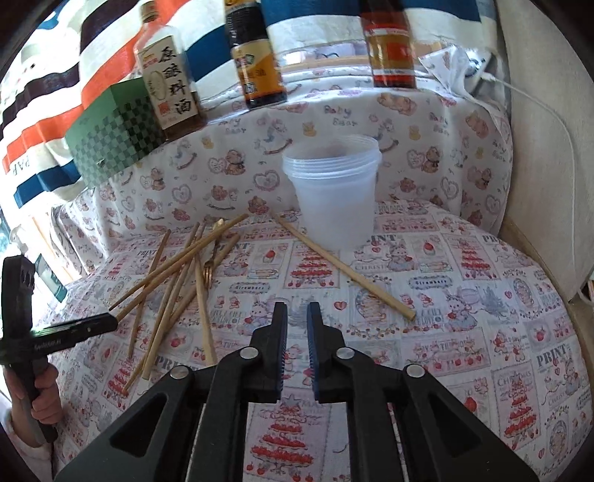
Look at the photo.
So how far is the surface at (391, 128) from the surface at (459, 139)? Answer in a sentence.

It's about 3.7 inches.

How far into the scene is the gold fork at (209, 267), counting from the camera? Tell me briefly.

9.9 inches from the camera.

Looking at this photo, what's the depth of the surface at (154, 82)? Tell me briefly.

Roughly 8.1 inches from the viewpoint.

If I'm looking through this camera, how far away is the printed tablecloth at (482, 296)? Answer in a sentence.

It's about 6.1 inches away.

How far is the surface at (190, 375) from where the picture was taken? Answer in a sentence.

It's 2.5 inches away.

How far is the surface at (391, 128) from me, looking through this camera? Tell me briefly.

Approximately 9.1 inches.

